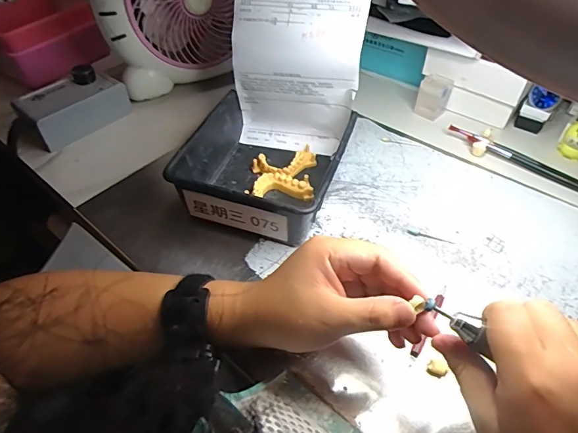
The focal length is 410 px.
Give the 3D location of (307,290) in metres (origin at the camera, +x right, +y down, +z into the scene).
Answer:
(0.013, 0.051, 0.282)

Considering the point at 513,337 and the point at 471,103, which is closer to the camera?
the point at 513,337

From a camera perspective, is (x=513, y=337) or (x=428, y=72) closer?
(x=513, y=337)

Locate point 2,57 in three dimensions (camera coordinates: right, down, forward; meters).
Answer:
(-0.428, -0.237, 0.597)

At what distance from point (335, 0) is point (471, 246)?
0.294m

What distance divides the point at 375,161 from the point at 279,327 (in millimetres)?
304

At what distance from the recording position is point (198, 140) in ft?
1.508

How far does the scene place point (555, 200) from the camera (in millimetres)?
486

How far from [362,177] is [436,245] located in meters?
0.124

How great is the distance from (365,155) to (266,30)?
0.193 metres

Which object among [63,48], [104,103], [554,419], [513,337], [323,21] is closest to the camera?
[554,419]

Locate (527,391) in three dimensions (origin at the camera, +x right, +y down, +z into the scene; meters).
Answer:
(0.119, 0.088, 0.212)

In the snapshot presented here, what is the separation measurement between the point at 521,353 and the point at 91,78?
601mm

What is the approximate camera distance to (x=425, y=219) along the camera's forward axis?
0.457 meters

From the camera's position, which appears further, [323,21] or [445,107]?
[445,107]

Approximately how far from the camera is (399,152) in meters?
0.539

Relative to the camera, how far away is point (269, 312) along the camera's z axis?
11.42 inches

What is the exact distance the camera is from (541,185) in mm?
501

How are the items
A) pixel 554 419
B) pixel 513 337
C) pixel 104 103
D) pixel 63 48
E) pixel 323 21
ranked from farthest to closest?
pixel 63 48
pixel 104 103
pixel 323 21
pixel 513 337
pixel 554 419

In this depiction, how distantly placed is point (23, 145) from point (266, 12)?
0.348m

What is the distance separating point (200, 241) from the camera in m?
0.440

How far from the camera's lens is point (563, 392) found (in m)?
0.207

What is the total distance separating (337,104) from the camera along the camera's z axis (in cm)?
49.1
